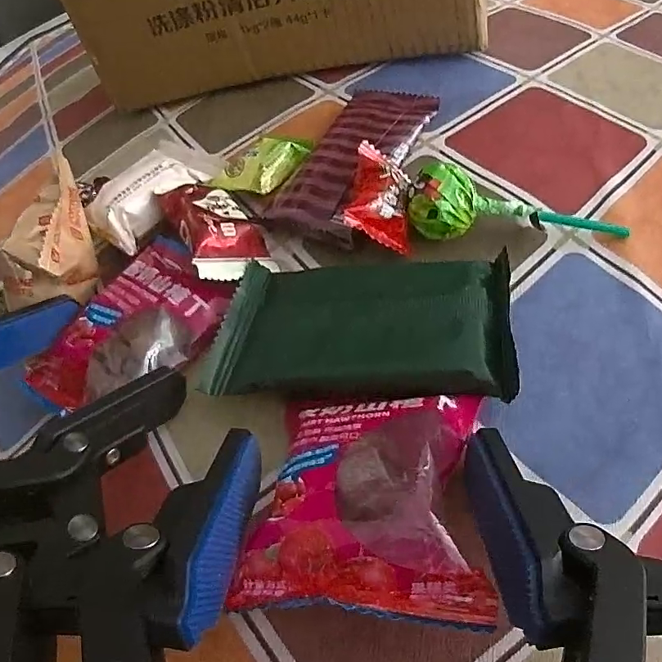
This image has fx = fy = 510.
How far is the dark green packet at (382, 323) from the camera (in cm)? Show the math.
Actual span ≈ 8.7 cm
Edge pixels: (223, 321), (510, 326)
Span in the image = √((510 - 223)² + (326 - 321)²) = 287 px
Depth = focal length · actual span / span in the image = 510 · 8.7 / 287 = 15.5 cm
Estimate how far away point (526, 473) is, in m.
0.12
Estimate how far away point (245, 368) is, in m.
0.15
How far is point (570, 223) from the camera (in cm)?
15.9
